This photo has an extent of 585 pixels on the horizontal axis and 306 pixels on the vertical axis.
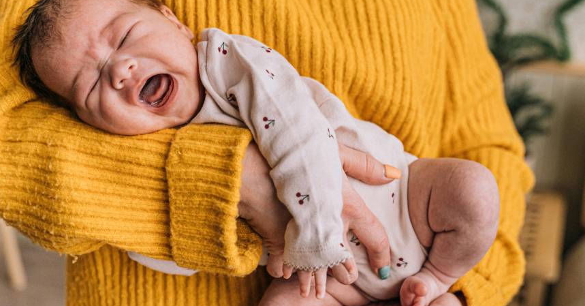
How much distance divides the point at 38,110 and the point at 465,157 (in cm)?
72

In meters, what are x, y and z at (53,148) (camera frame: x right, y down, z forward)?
(-0.31, -0.01, 0.71)

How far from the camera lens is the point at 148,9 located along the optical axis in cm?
81

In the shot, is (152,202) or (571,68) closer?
(152,202)

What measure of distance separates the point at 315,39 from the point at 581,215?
71.9 inches

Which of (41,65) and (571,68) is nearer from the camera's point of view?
(41,65)

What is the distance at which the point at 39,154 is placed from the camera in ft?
2.36

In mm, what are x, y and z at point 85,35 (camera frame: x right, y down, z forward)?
(-298, -170, 793)

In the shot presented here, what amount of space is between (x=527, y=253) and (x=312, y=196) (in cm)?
147

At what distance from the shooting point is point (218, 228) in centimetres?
69

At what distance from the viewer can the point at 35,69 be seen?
2.70 feet

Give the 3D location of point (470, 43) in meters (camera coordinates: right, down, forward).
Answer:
(0.33, -0.21, 1.00)

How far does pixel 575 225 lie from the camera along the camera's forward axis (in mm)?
2316

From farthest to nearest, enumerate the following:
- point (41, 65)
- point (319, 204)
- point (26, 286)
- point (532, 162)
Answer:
1. point (26, 286)
2. point (532, 162)
3. point (41, 65)
4. point (319, 204)

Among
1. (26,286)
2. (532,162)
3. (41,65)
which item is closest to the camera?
(41,65)

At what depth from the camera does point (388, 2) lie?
0.89 meters

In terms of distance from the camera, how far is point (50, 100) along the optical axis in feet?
2.87

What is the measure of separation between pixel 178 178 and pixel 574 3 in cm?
193

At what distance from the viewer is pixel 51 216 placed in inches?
27.3

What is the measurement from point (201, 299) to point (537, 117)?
174 cm

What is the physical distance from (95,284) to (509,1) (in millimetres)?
1946

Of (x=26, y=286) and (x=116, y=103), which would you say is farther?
(x=26, y=286)

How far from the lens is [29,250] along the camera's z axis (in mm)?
3316
